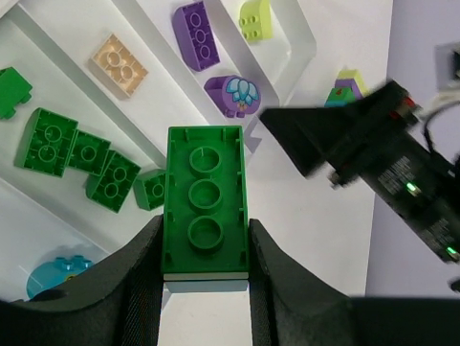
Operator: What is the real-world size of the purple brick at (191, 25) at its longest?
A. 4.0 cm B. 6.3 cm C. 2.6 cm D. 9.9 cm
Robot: B. 6.3 cm
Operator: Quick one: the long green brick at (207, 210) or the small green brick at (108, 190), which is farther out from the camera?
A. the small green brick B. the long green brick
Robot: A. the small green brick
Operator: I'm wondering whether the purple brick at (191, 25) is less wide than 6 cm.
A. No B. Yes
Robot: B. Yes
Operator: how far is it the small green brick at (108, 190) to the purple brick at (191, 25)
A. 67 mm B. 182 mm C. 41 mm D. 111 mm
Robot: B. 182 mm
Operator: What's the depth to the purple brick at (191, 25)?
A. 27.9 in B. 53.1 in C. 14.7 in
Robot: C. 14.7 in
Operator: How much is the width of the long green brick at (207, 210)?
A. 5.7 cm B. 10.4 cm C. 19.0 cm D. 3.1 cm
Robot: D. 3.1 cm
